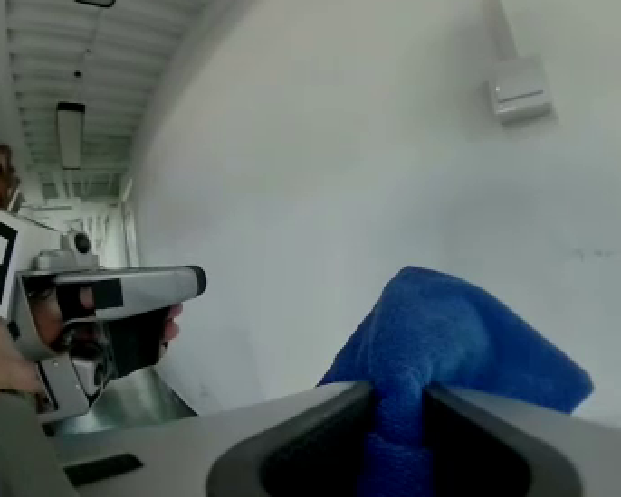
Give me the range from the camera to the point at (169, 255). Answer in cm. 177.0
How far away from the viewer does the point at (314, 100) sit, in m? 0.647
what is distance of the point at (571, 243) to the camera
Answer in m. 0.273
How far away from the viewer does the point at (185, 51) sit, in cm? 146.5
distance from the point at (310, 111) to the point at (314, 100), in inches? 1.1
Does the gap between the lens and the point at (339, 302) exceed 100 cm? No
